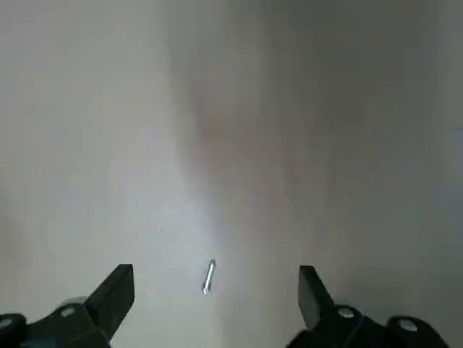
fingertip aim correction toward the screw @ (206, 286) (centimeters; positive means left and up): (+2.2, -8.3)
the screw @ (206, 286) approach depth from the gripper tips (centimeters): 13.4
